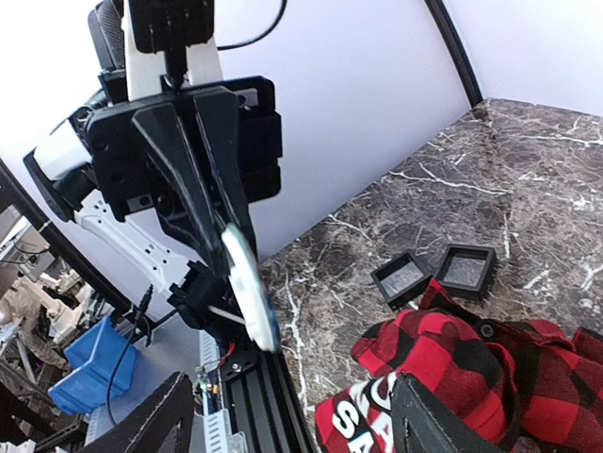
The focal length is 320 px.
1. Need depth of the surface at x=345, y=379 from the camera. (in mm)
around 356 mm
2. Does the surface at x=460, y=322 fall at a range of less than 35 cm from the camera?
yes
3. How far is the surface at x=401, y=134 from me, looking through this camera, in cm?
around 69.5 cm
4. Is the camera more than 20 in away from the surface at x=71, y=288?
yes
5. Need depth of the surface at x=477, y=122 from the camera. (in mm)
around 611 mm
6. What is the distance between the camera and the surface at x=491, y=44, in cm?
around 54.6 cm
